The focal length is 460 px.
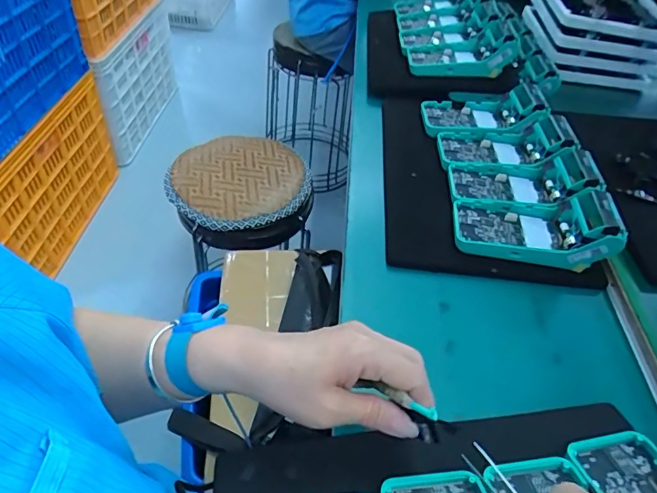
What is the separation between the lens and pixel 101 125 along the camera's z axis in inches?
56.85

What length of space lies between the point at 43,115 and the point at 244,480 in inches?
46.04

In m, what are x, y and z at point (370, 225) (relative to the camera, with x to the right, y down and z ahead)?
(0.051, -0.025, 0.558)

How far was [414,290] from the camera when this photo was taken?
50.2 centimetres

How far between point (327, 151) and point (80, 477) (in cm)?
156.9

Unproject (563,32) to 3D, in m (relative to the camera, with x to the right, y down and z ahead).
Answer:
(0.412, -0.376, 0.804)

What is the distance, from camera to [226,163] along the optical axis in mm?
950

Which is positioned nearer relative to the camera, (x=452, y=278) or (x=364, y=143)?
(x=452, y=278)

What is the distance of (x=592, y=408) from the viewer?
407 millimetres

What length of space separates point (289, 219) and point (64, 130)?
767 mm

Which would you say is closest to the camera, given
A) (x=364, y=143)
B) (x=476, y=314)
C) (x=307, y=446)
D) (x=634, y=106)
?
(x=307, y=446)

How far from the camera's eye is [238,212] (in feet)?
2.852

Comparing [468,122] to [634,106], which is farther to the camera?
[634,106]

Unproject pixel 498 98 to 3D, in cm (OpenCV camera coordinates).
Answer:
(26.1, -22.7, 70.5)

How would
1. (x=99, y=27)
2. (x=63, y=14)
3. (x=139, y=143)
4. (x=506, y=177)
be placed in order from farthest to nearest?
1. (x=139, y=143)
2. (x=99, y=27)
3. (x=63, y=14)
4. (x=506, y=177)

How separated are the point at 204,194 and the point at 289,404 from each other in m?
0.667

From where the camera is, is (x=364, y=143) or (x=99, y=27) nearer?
(x=364, y=143)

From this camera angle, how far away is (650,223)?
22.28 inches

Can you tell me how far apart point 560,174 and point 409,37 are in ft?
1.312

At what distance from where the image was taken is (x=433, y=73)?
0.758 metres

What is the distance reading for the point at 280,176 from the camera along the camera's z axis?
3.095 feet

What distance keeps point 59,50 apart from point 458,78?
1.061 metres

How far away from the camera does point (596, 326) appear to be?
0.481 meters
